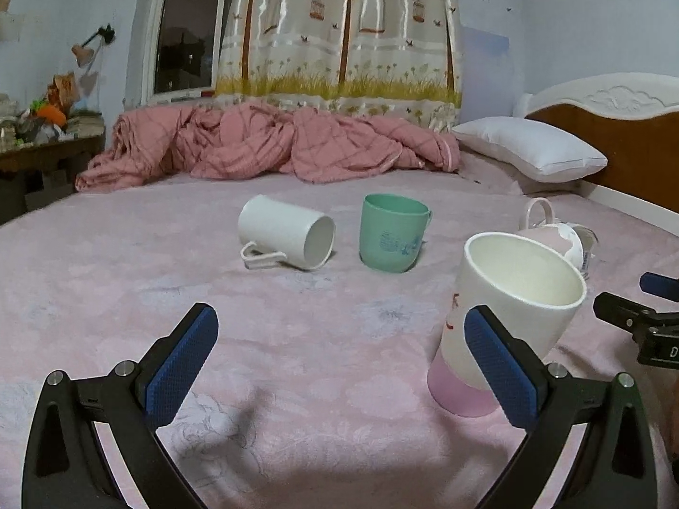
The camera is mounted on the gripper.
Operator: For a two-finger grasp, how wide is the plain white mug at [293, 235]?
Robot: Approx. 7 centimeters.
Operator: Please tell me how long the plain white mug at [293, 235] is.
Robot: Approx. 13 centimeters.
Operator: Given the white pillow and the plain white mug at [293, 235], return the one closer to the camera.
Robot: The plain white mug.
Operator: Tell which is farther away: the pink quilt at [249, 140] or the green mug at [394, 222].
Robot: The pink quilt.
